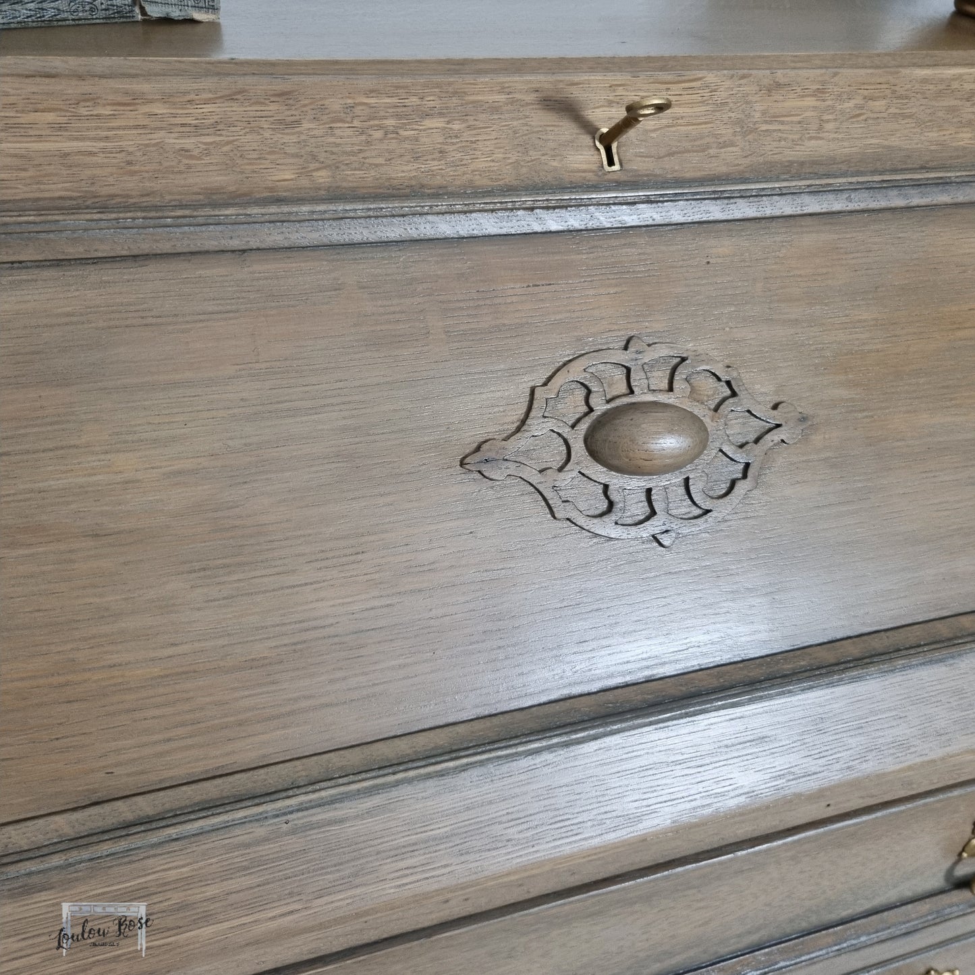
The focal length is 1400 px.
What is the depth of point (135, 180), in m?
0.698
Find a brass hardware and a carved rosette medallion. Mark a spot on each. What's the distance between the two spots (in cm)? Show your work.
Brass hardware: pixel (624, 127), depth ≈ 73.7 cm
Carved rosette medallion: pixel (639, 440), depth ≈ 78.5 cm
Difference across the image ≈ 16.4 cm
Depth difference = 78.5 − 73.7 = 4.8 cm
Straight-line distance = √(difference across the image² + depth difference²) = √(16.4² + 4.8²) = 17.1 cm
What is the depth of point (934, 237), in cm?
85.4
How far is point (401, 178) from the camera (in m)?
0.733
